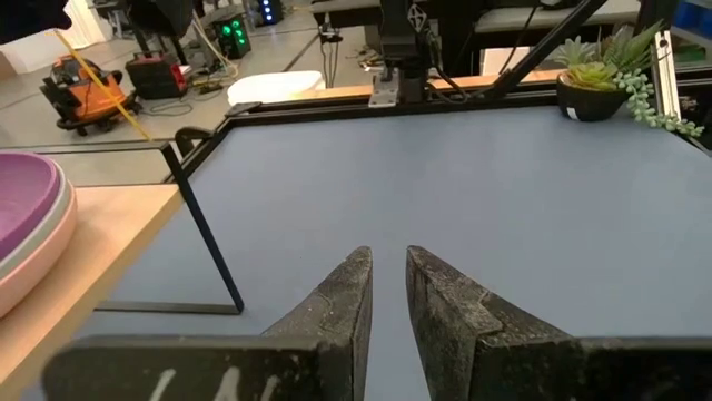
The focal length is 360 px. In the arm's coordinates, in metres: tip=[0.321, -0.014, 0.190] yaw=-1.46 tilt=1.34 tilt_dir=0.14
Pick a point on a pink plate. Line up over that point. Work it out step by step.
Pink plate: pixel (32, 262)
Where the gripper would land: below the image
Gap right in the image ≈ -0.176 m
Gap up in the image ≈ 0.050 m
Image right, in the arm's axes = (cos(yaw), sin(yaw)) = (cos(-1.46), sin(-1.46)) = (0.111, -0.994)
Image up, in the arm's axes = (-sin(yaw), cos(yaw)) = (0.994, 0.111)
Move = gap right × image right + gap up × image up = -0.176 × (0.111, -0.994) + 0.050 × (0.994, 0.111) = (0.030, 0.180) m
New position = tip + move = (0.321, -0.014) + (0.030, 0.180) = (0.351, 0.166) m
Distance to move = √(0.030² + 0.180²) = 0.182 m
Lined up before the move (within 0.02 m)? 0.182 ≥ 0.02, so no
